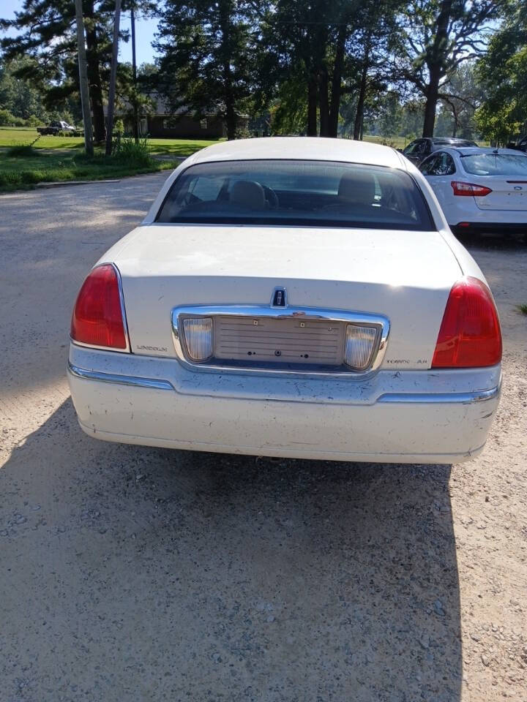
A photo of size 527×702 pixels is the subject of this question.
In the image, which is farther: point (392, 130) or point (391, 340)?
point (392, 130)

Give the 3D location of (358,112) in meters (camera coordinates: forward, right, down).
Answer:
(37.72, 6.20, -15.58)

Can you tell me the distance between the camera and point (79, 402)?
2400mm

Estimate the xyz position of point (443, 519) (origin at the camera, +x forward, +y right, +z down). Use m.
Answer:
(2.64, 0.82, 0.77)

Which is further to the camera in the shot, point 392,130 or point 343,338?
point 392,130

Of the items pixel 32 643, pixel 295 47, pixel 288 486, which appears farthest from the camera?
pixel 295 47

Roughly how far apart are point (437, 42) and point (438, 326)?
117 feet

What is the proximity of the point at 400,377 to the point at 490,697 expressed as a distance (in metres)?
1.08

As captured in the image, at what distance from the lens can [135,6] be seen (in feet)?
112

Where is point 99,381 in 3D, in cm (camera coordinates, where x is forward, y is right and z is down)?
(232, -66, 12)

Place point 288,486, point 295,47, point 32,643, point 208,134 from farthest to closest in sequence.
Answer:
point 208,134 > point 295,47 > point 288,486 > point 32,643

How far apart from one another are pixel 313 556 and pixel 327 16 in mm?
35486

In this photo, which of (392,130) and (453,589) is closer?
(453,589)

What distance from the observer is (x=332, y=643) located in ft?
6.51

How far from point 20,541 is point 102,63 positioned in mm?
39503

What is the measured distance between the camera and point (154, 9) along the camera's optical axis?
1420 inches

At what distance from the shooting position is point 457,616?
2104 mm

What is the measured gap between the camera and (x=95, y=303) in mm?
2357

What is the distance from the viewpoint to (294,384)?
7.25ft

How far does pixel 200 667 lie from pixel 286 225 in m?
1.95

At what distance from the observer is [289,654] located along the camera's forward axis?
1938mm

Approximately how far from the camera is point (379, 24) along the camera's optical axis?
32562 millimetres

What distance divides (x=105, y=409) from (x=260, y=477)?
954 millimetres
